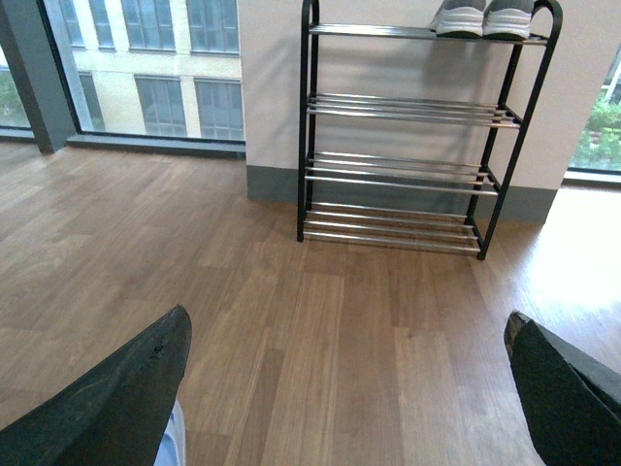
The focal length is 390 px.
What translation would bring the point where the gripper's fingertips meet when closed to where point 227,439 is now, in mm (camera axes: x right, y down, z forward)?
(-135, 285, 486)

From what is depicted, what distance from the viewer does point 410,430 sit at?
0.605 m

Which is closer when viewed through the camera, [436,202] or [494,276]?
[494,276]

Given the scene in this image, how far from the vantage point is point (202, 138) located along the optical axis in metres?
1.662

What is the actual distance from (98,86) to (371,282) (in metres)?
1.440

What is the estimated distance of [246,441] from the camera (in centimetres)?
58.6

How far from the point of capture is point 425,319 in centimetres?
81.6

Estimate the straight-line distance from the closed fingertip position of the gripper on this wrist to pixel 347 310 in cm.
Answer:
74.9

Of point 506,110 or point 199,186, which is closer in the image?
point 506,110

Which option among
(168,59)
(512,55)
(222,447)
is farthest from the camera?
(168,59)

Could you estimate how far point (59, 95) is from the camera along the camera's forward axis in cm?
154.5

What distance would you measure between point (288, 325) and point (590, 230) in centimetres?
98.2

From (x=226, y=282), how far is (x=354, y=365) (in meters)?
0.359

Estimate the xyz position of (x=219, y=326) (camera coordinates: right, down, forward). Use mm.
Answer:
(-183, 178, 782)

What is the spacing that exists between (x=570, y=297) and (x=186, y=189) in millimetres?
1166

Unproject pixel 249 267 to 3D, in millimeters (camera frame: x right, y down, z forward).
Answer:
(-149, 71, 958)

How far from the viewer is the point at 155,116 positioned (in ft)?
5.382

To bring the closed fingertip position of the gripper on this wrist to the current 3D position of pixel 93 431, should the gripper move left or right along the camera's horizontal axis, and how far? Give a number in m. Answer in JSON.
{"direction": "left", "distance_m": 0.044}

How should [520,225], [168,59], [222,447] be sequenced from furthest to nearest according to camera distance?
[168,59] > [520,225] > [222,447]

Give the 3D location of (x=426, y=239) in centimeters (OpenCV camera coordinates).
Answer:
(32.8, 0.2, 109.1)

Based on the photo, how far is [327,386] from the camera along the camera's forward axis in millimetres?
673

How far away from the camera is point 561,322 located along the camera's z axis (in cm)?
81.4

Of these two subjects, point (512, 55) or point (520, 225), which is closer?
point (512, 55)

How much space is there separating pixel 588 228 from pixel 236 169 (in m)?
1.217

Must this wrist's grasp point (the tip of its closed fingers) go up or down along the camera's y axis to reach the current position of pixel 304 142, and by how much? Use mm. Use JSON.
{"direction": "up", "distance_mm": 256}

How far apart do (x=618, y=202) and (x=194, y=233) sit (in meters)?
1.407

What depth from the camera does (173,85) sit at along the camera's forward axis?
157.6cm
